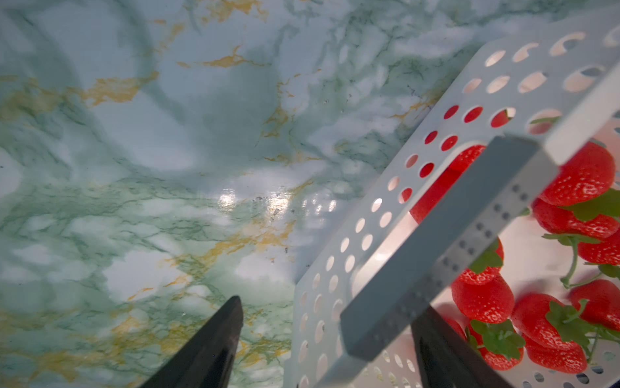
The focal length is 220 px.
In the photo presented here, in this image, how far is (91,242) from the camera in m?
0.139

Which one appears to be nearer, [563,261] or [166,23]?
[166,23]

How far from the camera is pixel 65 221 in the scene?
5.24 inches

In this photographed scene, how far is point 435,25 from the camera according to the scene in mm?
111

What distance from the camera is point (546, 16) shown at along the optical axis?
0.113 m

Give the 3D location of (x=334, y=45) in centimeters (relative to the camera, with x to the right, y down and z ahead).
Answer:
(1.3, -7.2, 11.1)

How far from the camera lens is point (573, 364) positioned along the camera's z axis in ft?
0.576

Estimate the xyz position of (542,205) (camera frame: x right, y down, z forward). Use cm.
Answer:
(14.4, 0.7, 12.9)

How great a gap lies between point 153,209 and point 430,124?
165 mm

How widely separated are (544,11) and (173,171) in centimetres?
22.5

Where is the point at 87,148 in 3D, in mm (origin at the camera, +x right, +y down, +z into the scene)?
(-114, -22, 119)

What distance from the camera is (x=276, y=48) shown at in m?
0.110

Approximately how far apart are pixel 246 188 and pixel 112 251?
9.0 cm

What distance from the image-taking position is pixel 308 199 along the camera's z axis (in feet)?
0.467

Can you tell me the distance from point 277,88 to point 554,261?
272 mm

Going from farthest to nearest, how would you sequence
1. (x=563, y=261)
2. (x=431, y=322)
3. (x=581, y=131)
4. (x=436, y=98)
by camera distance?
1. (x=563, y=261)
2. (x=436, y=98)
3. (x=431, y=322)
4. (x=581, y=131)

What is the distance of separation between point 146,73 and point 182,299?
0.441ft

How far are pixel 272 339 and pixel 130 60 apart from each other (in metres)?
0.196

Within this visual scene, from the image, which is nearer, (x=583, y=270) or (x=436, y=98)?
(x=436, y=98)

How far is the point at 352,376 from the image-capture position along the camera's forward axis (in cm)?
8.0

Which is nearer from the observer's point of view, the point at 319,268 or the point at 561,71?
the point at 561,71

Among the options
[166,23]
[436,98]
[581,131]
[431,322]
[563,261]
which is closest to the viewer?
[581,131]

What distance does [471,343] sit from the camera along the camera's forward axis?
180mm
